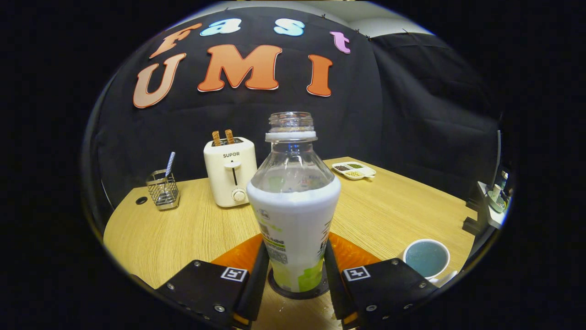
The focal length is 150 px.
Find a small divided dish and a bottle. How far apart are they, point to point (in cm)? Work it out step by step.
Small divided dish: at (353, 170), depth: about 57.9 cm
Bottle: at (294, 187), depth: about 7.6 cm
Gap in the image plane: about 23.0 cm
Depth gap = 57.9 - 7.6 = 50.3 cm
Straight-line distance = sqrt(gap in the image plane^2 + depth gap^2) = sqrt(23.0^2 + 50.3^2) = 55.3 cm
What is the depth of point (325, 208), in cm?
7.8
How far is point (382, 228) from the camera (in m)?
0.25
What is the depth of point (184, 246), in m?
0.17
